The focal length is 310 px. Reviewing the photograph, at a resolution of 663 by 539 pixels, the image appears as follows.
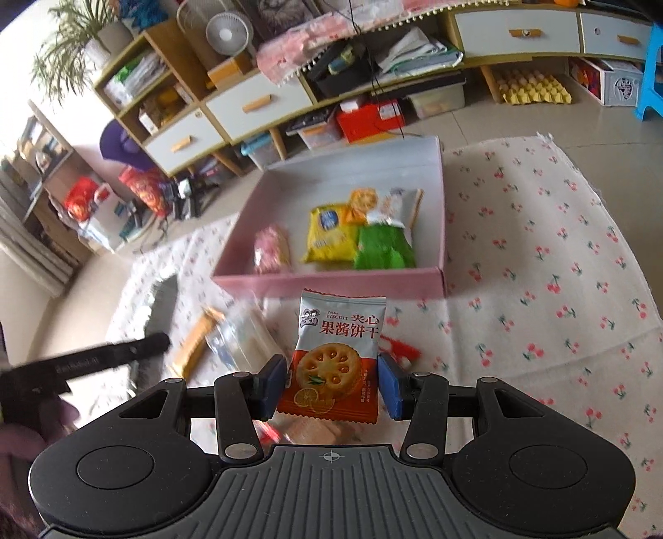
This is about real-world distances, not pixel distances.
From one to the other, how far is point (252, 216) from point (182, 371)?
0.703 feet

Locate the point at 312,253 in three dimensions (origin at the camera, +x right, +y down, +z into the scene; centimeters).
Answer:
(-2.1, -3.3, 31.5)

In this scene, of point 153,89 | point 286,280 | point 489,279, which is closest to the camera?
point 489,279

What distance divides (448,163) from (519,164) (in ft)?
0.30

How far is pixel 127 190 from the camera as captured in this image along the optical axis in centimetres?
146.2

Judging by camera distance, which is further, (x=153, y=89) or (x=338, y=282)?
(x=153, y=89)

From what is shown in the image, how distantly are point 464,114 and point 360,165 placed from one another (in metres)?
0.80

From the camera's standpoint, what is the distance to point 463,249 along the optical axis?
274mm

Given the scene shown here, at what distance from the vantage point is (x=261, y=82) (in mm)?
856

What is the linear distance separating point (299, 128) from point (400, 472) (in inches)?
45.67

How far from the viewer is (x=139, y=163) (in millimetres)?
1158

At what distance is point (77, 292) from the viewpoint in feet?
5.54

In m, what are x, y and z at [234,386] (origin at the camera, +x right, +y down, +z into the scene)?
(-0.029, 0.030, 0.086)

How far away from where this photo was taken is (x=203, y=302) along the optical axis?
1.263 feet

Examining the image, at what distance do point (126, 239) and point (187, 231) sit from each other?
70.1cm

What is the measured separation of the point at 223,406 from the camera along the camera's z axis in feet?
0.24

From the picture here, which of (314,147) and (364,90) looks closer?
(364,90)

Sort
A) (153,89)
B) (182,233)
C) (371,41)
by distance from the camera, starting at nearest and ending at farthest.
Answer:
(371,41)
(153,89)
(182,233)

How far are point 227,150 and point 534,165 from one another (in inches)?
46.74

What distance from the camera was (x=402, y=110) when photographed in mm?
955

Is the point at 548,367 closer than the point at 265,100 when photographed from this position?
Yes

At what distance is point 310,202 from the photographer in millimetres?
401

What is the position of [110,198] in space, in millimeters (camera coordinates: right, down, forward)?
(-1295, -510, 1409)
